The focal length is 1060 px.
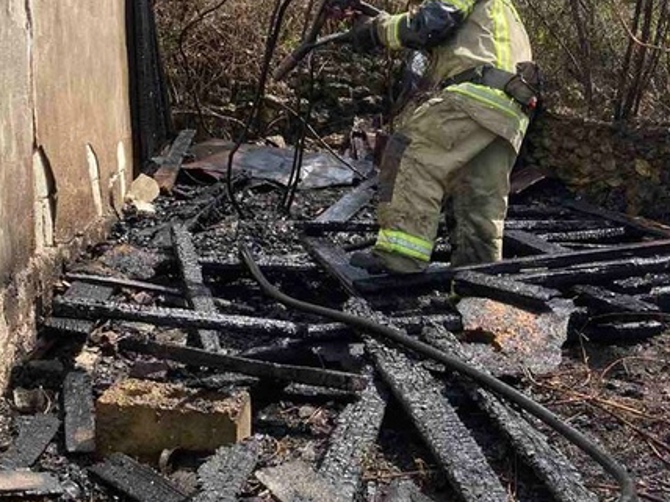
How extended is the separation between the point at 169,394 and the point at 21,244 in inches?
46.1

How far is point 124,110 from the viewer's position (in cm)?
719

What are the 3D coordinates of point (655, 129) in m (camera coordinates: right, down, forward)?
(2.32, -0.89, 7.59)

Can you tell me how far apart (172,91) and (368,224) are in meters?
3.17

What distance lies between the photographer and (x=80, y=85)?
19.3ft

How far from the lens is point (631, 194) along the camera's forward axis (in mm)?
7717

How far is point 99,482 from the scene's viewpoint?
373 cm

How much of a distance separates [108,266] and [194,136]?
11.2 feet

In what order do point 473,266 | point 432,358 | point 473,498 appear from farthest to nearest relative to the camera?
1. point 473,266
2. point 432,358
3. point 473,498

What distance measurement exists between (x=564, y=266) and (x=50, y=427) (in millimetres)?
2892

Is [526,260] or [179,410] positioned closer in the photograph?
[179,410]

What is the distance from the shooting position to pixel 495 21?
18.5 feet

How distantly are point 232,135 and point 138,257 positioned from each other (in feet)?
11.3

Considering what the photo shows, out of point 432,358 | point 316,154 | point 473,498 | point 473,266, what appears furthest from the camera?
point 316,154

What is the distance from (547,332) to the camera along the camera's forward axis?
4824 mm

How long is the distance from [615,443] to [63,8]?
348cm

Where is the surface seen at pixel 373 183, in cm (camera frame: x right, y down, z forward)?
(28, -50, 783)

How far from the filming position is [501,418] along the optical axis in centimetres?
394

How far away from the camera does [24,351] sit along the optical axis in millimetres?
4521

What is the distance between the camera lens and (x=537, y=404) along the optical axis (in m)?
3.94

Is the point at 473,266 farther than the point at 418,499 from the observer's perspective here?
Yes

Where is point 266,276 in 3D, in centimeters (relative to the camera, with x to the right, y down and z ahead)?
(-36, 13, 570)
